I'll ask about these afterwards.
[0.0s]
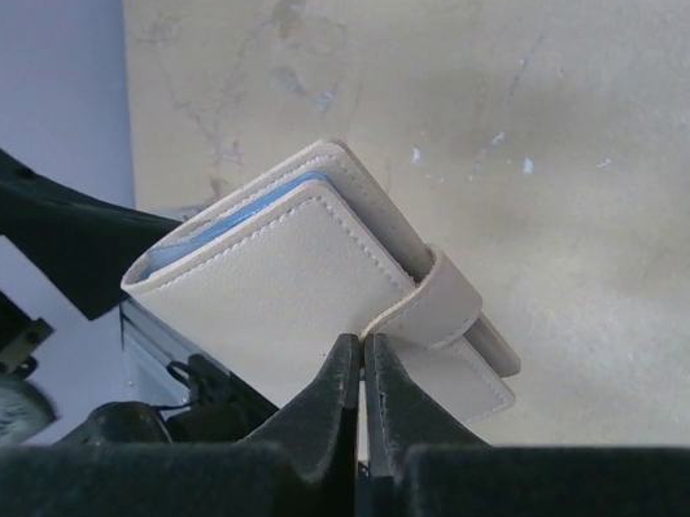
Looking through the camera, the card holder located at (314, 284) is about 0.145 metres away.
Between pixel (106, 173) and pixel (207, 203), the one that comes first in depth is pixel (207, 203).
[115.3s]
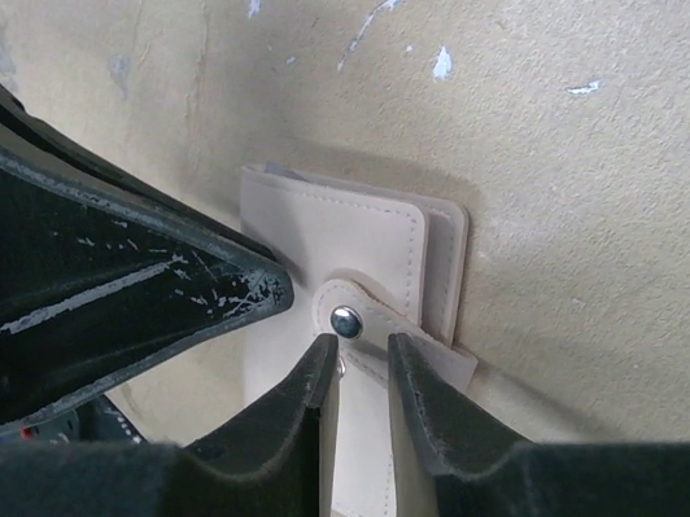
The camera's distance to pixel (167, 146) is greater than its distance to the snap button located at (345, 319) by 0.067 metres.
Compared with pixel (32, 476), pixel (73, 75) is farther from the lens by 0.225 metres.
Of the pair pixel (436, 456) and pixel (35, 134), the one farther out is pixel (35, 134).
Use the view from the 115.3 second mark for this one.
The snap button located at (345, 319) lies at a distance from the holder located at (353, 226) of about 0.026 metres.
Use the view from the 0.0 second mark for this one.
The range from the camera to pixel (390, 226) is 0.140 metres.
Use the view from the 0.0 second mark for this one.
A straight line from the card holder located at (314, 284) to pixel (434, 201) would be 0.180 metres long.
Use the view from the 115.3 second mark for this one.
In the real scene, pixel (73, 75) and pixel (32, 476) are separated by 0.265 metres, point to point.
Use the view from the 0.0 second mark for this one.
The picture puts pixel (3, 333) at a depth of 0.233 metres.
